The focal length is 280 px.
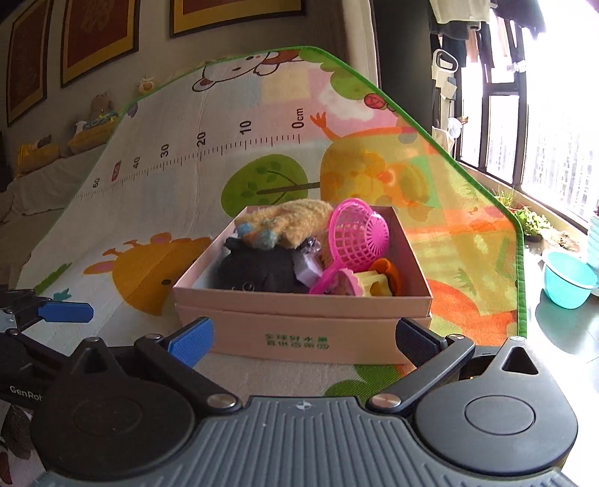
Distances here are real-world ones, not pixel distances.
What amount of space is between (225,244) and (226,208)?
0.256m

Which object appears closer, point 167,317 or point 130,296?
point 167,317

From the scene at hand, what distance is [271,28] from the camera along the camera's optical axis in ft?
3.284

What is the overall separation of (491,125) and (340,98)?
286.9 centimetres

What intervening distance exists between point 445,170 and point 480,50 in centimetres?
215.6

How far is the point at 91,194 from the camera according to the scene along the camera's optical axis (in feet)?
1.997

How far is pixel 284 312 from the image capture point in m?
0.195

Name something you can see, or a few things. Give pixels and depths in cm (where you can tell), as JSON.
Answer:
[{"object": "pink plastic basket", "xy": [359, 235], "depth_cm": 26.3}, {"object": "tan plush toy", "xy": [295, 217], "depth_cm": 25.5}, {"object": "teal bowl", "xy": [569, 284]}, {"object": "pink cardboard box", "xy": [299, 326], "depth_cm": 19.6}]

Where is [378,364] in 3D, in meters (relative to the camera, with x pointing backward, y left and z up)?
(-0.208, -0.060, -0.090)

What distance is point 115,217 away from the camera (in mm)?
564

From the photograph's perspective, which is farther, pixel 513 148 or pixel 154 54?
pixel 513 148

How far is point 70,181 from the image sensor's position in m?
1.121

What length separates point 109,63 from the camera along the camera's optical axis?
103.1 centimetres

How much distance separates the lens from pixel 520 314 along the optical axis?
23.1cm

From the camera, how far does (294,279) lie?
263 millimetres

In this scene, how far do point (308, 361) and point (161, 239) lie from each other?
376 millimetres

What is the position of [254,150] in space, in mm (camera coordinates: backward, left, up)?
(-492, 92, 191)

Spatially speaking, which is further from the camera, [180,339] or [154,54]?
[154,54]
